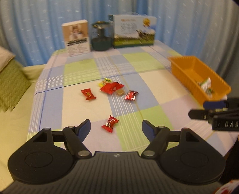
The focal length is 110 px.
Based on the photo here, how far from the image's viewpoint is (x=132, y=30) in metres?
0.568

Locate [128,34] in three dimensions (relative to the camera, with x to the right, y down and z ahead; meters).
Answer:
(0.071, -0.346, 0.580)

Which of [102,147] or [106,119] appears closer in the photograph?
[102,147]

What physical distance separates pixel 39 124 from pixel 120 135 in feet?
0.789

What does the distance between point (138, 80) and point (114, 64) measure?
0.477 feet

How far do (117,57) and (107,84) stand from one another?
0.237m

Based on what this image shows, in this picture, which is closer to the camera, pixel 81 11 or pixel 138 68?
pixel 138 68

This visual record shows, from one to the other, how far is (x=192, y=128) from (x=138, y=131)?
0.544 ft

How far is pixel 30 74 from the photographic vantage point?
0.903 metres

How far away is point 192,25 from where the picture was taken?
0.679 m

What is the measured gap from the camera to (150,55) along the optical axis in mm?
565

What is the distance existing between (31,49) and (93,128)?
1162 mm

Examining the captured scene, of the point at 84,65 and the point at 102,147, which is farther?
the point at 84,65

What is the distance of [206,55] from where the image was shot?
33.56 inches

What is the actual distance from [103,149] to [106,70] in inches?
12.39

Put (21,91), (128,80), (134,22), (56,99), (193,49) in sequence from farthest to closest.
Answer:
(193,49) > (21,91) > (134,22) > (128,80) > (56,99)

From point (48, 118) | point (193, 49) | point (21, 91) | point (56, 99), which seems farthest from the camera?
point (193, 49)

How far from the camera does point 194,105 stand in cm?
31.7

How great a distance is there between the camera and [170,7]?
1.964 feet

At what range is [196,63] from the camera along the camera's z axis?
1.483 ft

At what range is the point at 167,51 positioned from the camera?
2.043 feet

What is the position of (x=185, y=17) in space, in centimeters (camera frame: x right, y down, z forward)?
(58.0, -64.4, 63.7)

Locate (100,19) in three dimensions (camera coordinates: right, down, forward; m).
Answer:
(-0.126, -0.605, 0.741)
